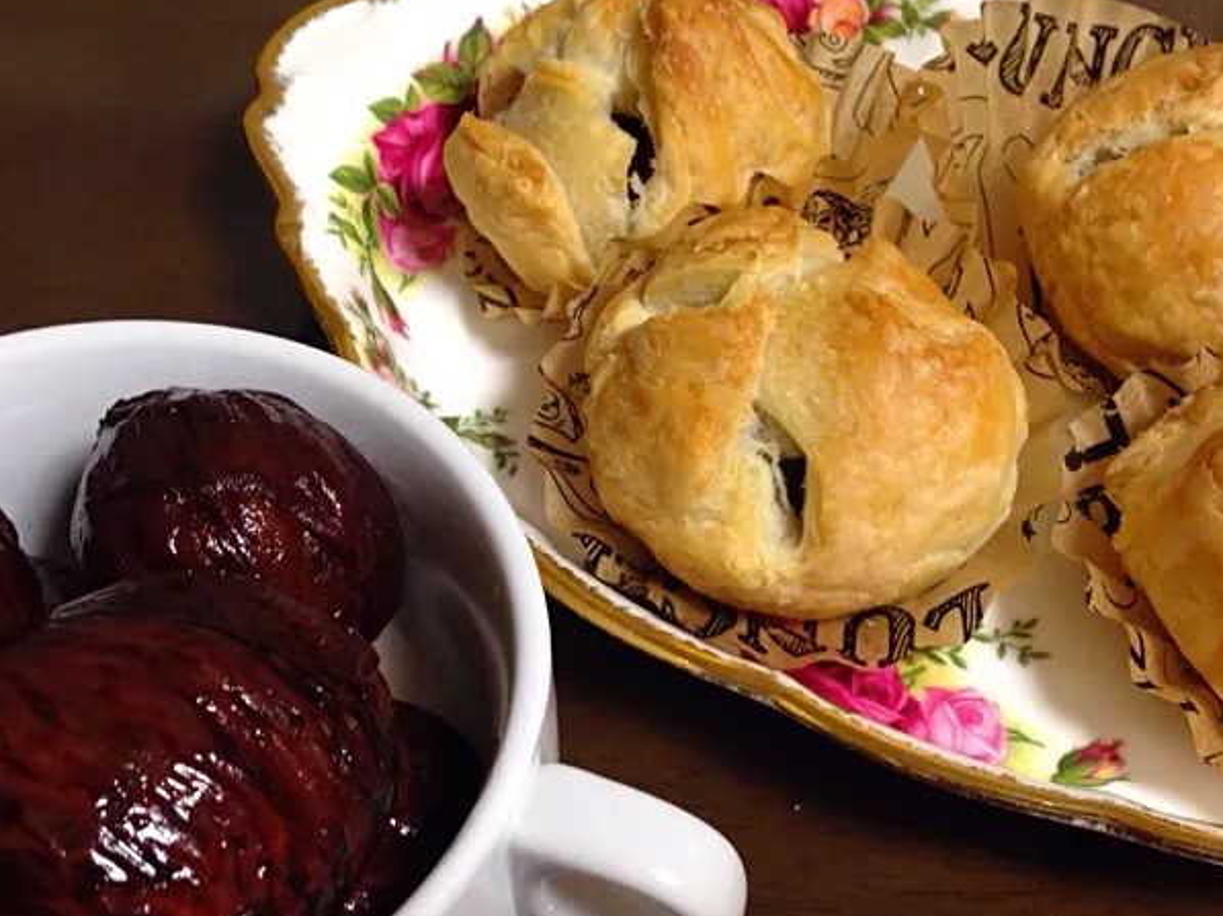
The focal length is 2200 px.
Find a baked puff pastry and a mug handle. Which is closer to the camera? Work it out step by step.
Baked puff pastry: pixel (799, 421), depth ≈ 31.1 cm
Mug handle: pixel (621, 878), depth ≈ 20.8 cm
Comparison: 20.8 < 31.1
Answer: mug handle
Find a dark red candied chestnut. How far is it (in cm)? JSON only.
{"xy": [148, 810], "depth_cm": 19.6}
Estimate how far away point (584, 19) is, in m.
0.355
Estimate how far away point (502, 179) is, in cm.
33.9
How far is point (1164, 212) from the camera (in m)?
0.338
